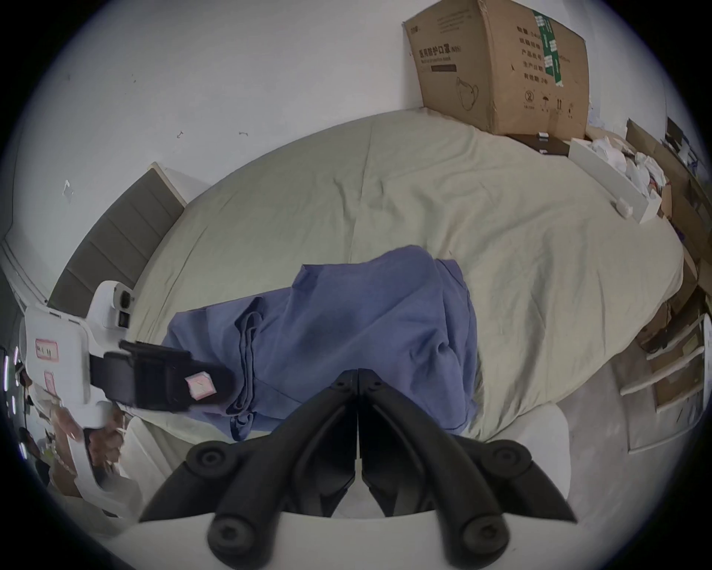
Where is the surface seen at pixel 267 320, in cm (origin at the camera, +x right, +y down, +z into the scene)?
(-11.4, 4.6, 25.6)

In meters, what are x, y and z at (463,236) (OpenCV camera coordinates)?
(0.137, -0.062, 0.241)

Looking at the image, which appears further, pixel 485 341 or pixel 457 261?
pixel 457 261

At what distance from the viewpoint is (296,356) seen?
0.689ft

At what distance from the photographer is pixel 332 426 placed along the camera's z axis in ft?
0.210

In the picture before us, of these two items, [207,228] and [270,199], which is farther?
[207,228]

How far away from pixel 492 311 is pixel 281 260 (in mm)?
290

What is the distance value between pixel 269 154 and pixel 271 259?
0.844m

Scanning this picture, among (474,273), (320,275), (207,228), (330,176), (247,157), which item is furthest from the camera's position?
(247,157)

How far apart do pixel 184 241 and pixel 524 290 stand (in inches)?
34.09

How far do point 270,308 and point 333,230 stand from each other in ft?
0.486

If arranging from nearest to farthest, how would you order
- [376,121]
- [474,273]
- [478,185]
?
[474,273] < [478,185] < [376,121]

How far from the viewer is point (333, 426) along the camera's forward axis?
0.214 feet

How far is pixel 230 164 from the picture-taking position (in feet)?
2.972

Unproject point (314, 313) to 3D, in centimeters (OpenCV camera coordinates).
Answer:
(-4.6, 3.1, 22.8)

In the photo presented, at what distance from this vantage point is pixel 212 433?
188mm

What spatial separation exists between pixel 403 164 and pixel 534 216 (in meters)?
0.275

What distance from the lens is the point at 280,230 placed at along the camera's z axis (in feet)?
1.189

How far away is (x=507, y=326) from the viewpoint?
168mm

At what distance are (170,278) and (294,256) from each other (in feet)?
1.430

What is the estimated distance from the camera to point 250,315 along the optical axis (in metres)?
0.268

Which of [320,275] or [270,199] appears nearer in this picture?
[320,275]

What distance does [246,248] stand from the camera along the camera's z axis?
36.7 centimetres
